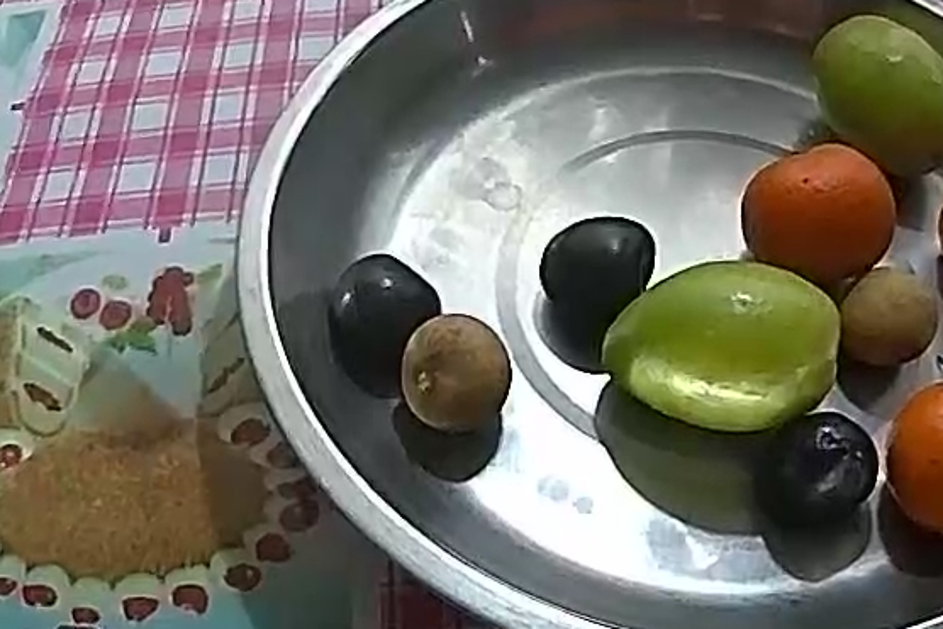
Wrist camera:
farther item, the green fruit @ (x=721, y=343) vs the steel bowl:
the steel bowl
the green fruit @ (x=721, y=343) width (real):
52 mm
range the green fruit @ (x=721, y=343) to the steel bowl @ (x=626, y=75):
121 mm
